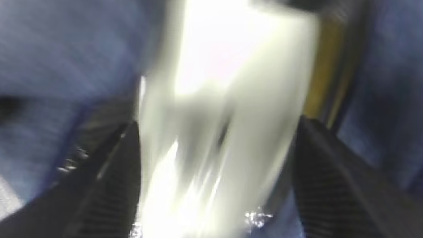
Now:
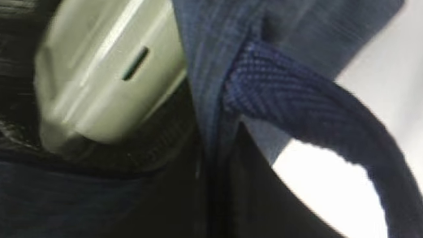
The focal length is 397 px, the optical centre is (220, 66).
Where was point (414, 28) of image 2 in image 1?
out of view
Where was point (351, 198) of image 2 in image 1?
out of view
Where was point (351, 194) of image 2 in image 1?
out of view
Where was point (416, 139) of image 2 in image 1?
out of view
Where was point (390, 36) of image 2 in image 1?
out of view
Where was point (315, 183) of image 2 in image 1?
out of view
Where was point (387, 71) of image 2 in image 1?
out of view
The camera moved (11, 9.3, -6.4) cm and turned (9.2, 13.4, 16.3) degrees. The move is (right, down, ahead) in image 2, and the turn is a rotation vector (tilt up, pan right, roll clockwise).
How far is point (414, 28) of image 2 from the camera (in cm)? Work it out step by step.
Same point in image 1: out of view, so can't triangulate
Estimated depth ≈ 27.2 cm
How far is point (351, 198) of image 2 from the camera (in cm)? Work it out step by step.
Same point in image 1: out of view, so can't triangulate
Estimated depth ≈ 27.1 cm
